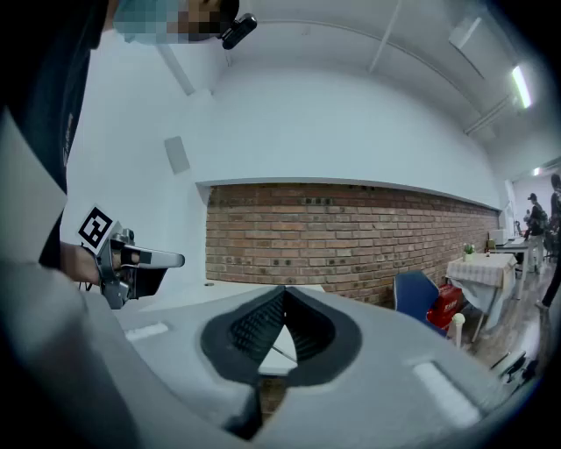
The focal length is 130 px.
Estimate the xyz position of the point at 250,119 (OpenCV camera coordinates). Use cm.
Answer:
(-23.3, -73.5, 81.2)

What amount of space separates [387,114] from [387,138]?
338 mm

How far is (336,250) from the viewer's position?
860 mm

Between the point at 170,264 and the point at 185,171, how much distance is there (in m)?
0.813

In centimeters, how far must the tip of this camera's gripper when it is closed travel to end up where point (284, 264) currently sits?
78.4

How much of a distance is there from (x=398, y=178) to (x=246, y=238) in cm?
117.0

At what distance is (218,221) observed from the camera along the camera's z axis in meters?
0.904

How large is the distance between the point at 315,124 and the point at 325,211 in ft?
2.051

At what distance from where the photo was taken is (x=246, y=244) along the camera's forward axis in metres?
0.878

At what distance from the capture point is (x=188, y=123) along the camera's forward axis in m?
0.666

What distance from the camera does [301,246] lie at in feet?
2.849

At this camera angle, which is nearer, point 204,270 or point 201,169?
point 201,169

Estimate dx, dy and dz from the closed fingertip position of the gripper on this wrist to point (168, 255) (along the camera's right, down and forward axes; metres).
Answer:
(-0.190, 0.007, 0.079)

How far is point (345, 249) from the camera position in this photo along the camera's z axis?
0.859 metres

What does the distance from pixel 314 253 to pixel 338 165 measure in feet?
1.945

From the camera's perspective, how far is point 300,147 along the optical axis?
787mm

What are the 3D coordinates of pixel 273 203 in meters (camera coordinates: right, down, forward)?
(-0.059, -0.127, 0.910)

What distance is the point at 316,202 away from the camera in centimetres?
90.4

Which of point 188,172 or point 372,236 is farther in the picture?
point 372,236

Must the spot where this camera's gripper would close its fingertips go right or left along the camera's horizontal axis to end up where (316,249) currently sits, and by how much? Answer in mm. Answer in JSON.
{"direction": "right", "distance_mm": 231}

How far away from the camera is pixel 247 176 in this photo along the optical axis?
0.773m

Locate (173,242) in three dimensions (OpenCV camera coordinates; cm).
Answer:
(-63.8, 12.3, 64.3)

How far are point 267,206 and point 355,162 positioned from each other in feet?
2.173

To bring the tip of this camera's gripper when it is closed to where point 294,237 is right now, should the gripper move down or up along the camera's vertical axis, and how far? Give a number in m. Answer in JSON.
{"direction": "down", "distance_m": 0.053}
